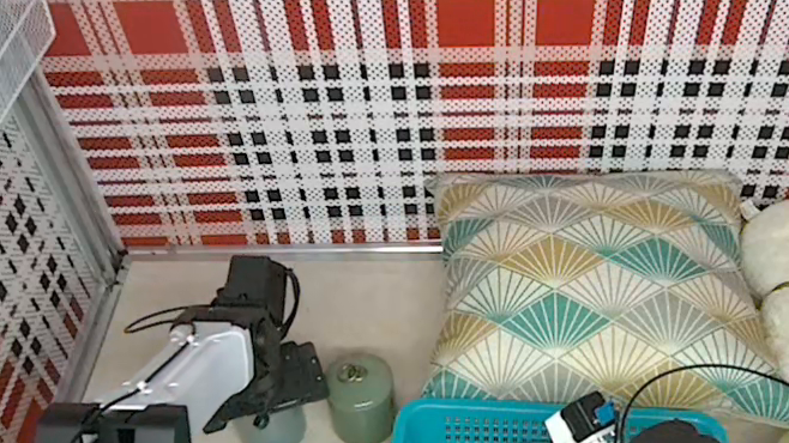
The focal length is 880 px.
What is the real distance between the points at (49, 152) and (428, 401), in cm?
58.5
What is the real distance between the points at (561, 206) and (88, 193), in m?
0.648
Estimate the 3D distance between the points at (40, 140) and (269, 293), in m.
0.447
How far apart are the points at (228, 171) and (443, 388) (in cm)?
48.3
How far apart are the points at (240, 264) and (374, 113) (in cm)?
36.3
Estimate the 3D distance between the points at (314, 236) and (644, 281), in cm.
53.4
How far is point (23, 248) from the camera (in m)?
1.081
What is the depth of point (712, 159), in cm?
118.5
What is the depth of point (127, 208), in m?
1.237
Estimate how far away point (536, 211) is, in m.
1.055
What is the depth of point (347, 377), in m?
0.982
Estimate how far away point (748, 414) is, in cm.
96.4
